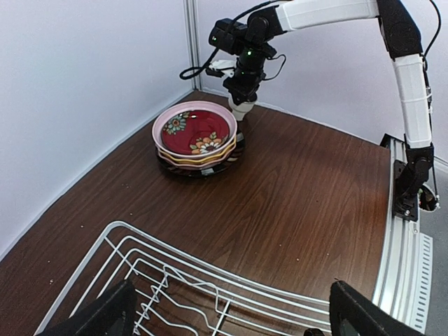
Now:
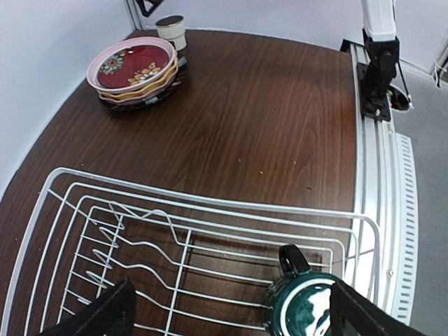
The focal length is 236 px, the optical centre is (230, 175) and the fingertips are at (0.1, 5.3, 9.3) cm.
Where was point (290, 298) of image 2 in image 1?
out of view
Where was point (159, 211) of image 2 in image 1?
[201, 280]
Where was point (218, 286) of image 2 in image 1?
out of view
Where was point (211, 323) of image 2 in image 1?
out of view
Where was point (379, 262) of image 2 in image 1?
out of view
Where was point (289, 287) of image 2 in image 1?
out of view
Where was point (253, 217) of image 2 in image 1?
[283, 300]
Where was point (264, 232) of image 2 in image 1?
[291, 313]
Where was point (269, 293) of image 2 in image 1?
out of view
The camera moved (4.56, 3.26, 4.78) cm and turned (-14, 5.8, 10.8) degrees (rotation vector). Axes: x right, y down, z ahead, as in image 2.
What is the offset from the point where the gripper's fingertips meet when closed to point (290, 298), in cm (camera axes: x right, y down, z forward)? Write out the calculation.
In image 1: out of view, so can't triangulate
Depth by eye ≈ 17.9 cm
Right of the camera ≈ 5.2 cm
Down from the camera ≈ 10.6 cm
From the fingertips = (right, down, depth) - fingertips = (5.2, 10.6, 17.9) - (0.1, 5.3, 9.3) = (5.1, 5.3, 8.6) cm
Would closing now pinch that exact spot? no
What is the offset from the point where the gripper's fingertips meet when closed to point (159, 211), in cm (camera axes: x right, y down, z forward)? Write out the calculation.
In image 1: (201, 280)
Lens distortion: too large to triangulate
Depth by eye ≈ 26.8 cm
Right of the camera ≈ -8.4 cm
Down from the camera ≈ 4.3 cm
From the fingertips = (right, down, depth) - fingertips = (-8.4, 4.3, 26.8) - (0.1, 5.3, 9.3) = (-8.5, -1.0, 17.5) cm
Would closing now pinch that exact spot? no
